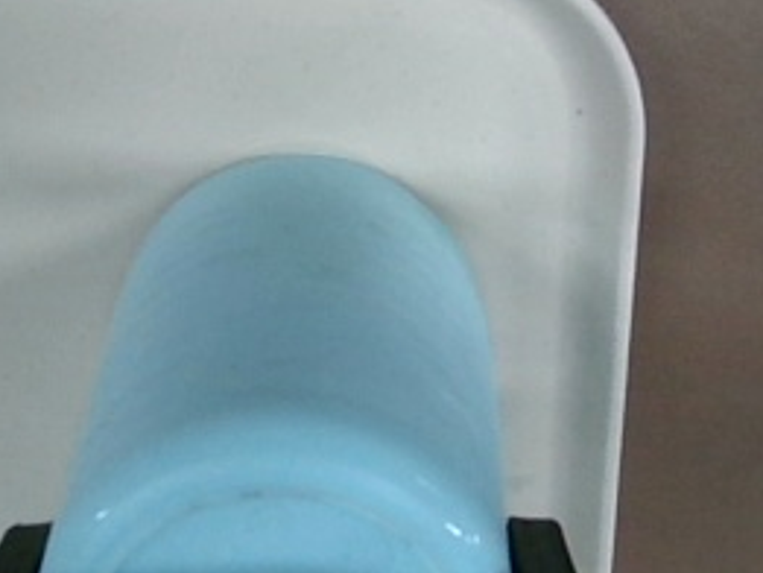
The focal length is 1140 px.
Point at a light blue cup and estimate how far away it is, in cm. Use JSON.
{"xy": [282, 559], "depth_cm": 12.8}
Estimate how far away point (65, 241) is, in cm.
20.3
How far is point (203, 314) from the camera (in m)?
0.157
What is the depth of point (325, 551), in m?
0.128
